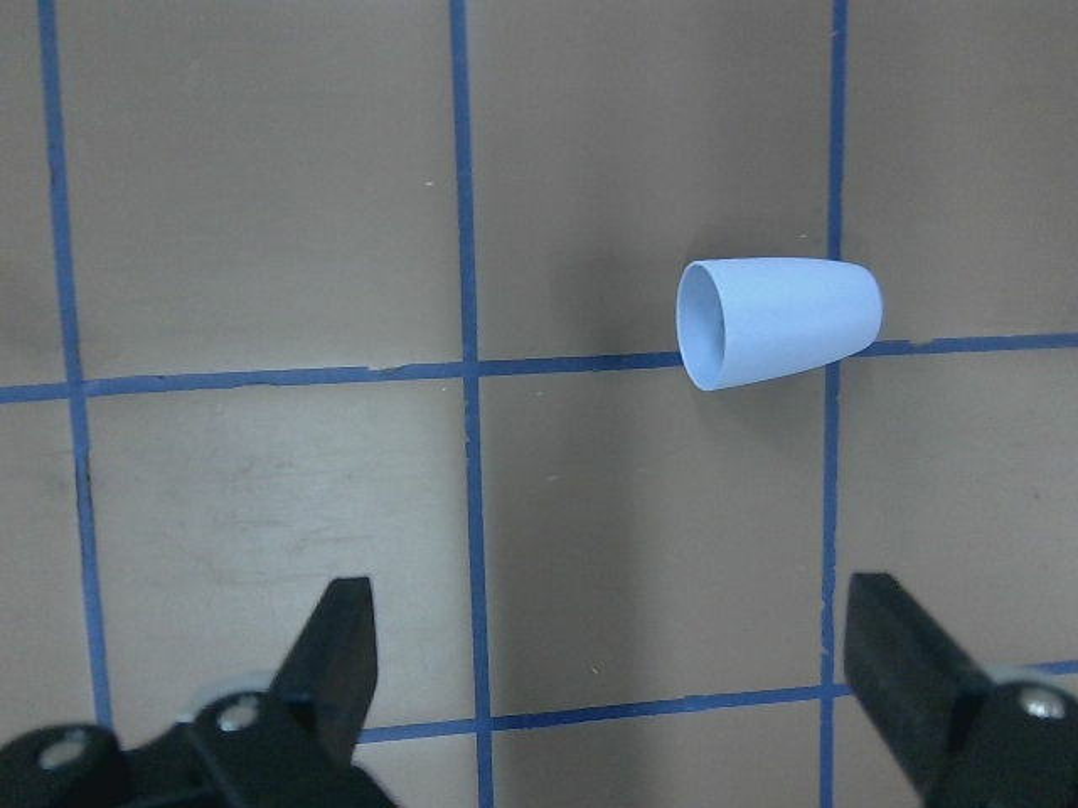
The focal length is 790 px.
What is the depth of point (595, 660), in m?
0.532
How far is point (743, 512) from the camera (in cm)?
53.3
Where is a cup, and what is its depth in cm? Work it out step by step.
Pixel: (758, 318)
Opposite edges: (678, 326), (882, 317)
Size in the image = sqrt((882 - 678)**2 + (326 - 317)**2) = 204 px
Real size ~ 12.1 cm
Depth = focal length * real size / size in the image = 790 * 12.1 / 204 = 46.9 cm
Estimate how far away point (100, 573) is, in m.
0.493
